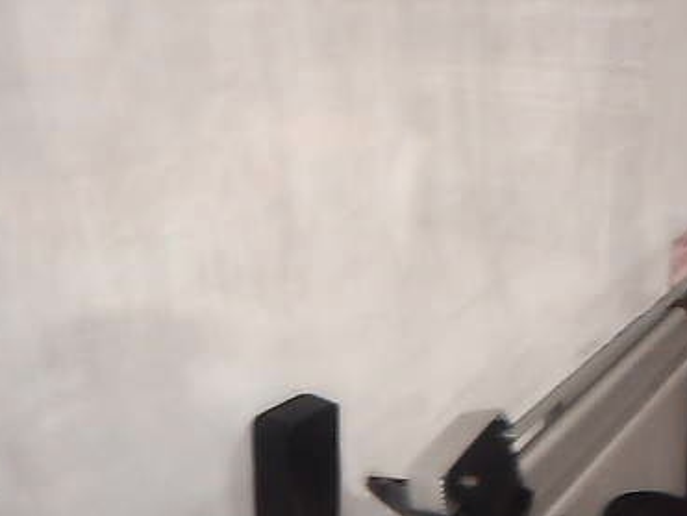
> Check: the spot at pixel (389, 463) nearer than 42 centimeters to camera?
No
